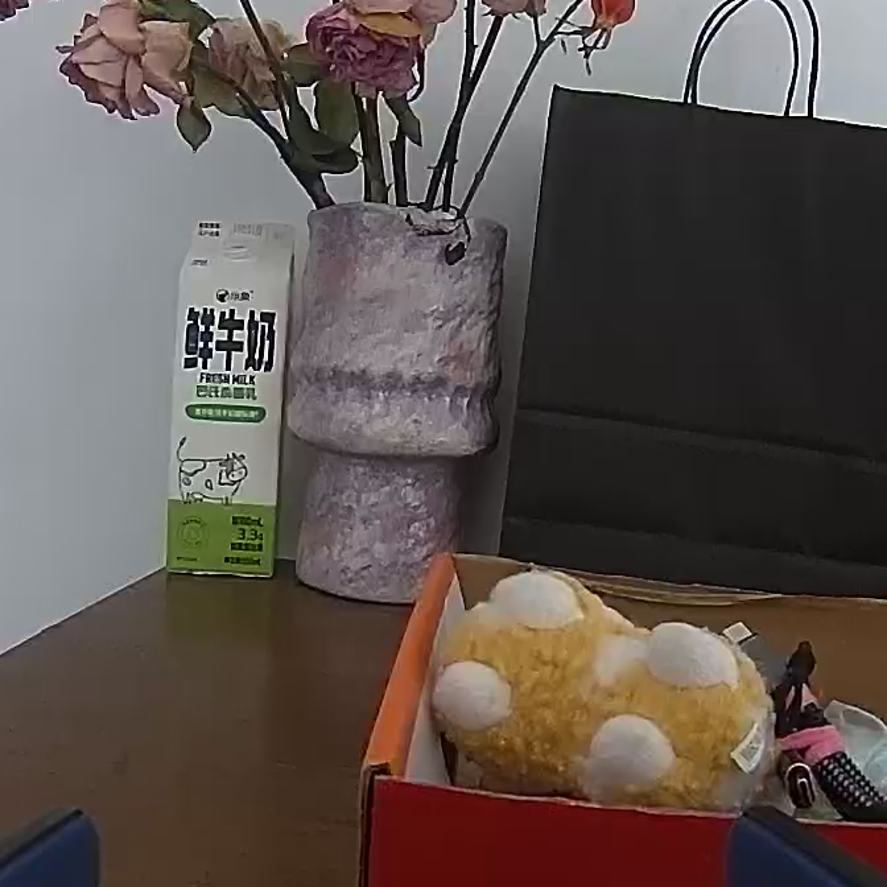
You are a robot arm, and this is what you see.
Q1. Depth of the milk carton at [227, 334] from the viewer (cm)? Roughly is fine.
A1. 60 centimeters

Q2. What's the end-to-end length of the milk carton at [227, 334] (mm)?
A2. 229 millimeters

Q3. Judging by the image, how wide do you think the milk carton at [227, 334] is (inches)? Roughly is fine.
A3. 3 inches

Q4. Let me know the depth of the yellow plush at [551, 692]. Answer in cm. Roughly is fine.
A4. 26 centimeters

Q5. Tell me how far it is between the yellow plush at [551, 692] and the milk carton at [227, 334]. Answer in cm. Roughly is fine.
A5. 42 centimeters

